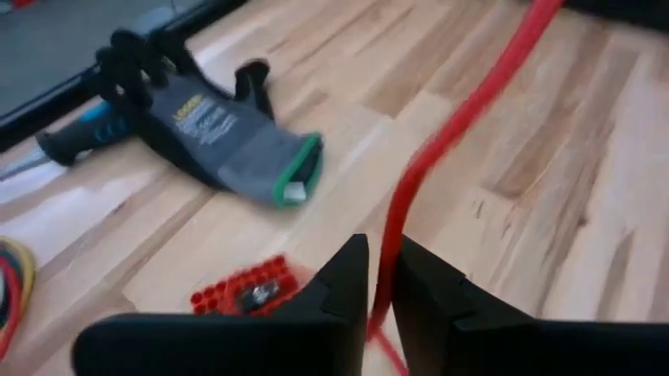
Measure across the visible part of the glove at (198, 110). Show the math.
Real size: about 20.0 cm
Opposite edges: (93, 76), (321, 151)
Size in pixels = sqrt((321 - 93)^2 + (151 - 76)^2) = 240 px
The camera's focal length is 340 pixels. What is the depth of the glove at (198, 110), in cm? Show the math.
Depth = focal length * real size / size in pixels = 340 * 20.0 / 240 = 28.3 cm
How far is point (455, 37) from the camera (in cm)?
39.0
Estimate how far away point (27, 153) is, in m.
0.303
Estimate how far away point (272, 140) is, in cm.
28.0
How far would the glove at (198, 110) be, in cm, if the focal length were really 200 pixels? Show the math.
Depth = focal length * real size / size in pixels = 200 * 20.0 / 240 = 16.7 cm
